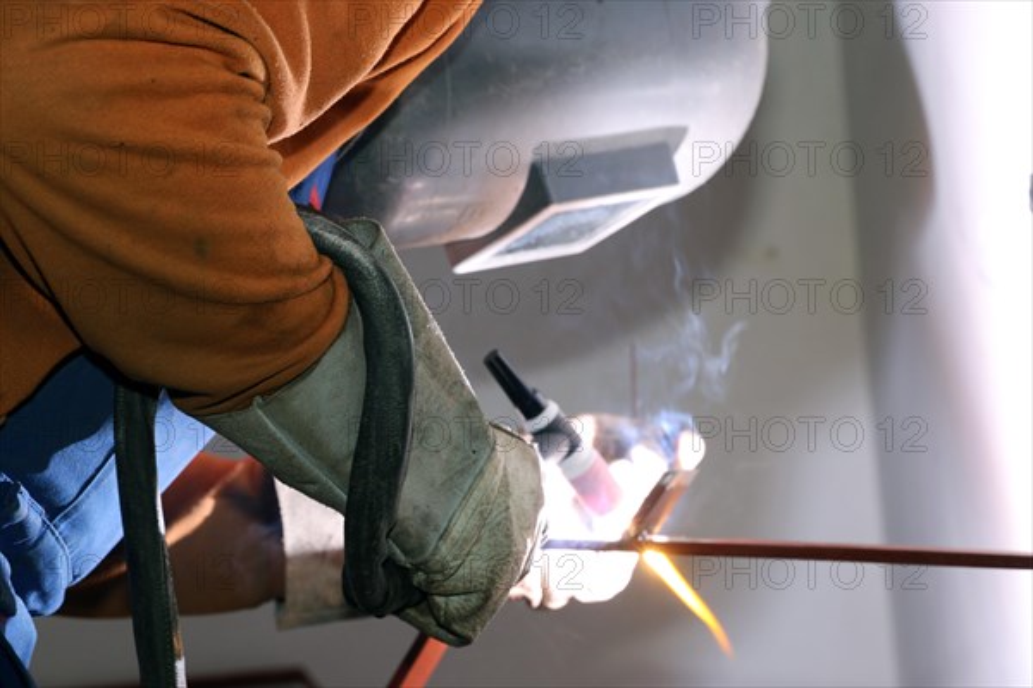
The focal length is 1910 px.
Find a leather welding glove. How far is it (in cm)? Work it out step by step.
Position in the image: (443, 473)
Opposite edges: (302, 212), (505, 597)
Apparent size = √((505 - 302)² + (597 - 212)²) = 435 px
Actual size ≈ 26.8 cm
Depth = focal length × actual size / apparent size = 1910 × 26.8 / 435 = 117.7 cm
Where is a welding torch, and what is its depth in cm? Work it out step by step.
Position in the image: (558, 441)
Opposite edges: (489, 353), (613, 508)
Apparent size = √((613 - 489)² + (508 - 353)²) = 198 px
Actual size ≈ 14.7 cm
Depth = focal length × actual size / apparent size = 1910 × 14.7 / 198 = 141.8 cm
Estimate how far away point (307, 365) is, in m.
1.118
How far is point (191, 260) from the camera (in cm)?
104.7
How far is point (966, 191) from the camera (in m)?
1.587
